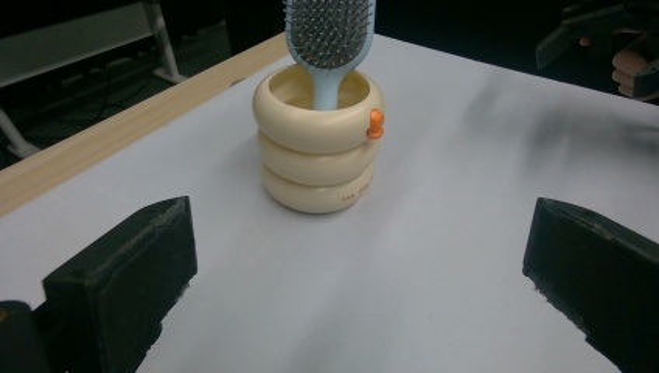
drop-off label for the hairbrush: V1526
Which lies at the greater depth: the spot at (x=229, y=67) or the holder at (x=319, y=146)? spot at (x=229, y=67)
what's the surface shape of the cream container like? stacked rounded rings
How far from the camera would you say the spot at (x=415, y=168) is? (Unit: centimeters) 35.3
Camera-to-spot at (x=41, y=224) range? (Unit: centimeters) 27.8
Give me the range from the camera to the spot at (x=327, y=89). (Unit: centimeters) 27.7
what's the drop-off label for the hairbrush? The drop-off label for the hairbrush is V1526.
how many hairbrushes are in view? just one
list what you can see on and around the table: A cream ringed container with a light blue hairbrush in it on a white tabletop, dark gripper jaws at the sides, and part of a hand at the upper right.
